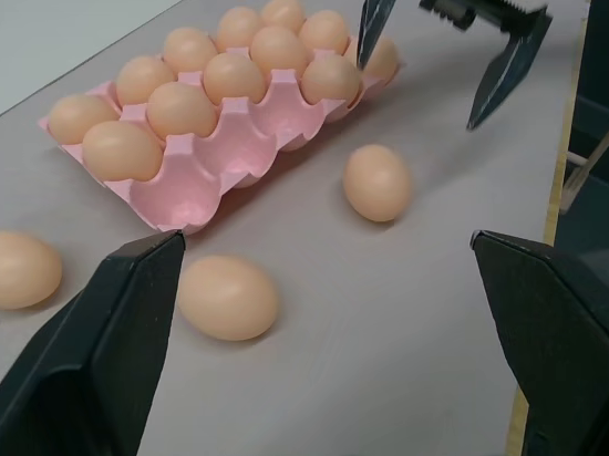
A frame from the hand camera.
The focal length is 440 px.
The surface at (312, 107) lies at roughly 28 cm from the camera.
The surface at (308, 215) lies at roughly 26 cm from the camera.
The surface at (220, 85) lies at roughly 27 cm from the camera.
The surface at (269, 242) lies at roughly 25 cm from the camera.
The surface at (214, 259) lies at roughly 20 cm from the camera.
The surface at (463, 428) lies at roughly 19 cm from the camera.
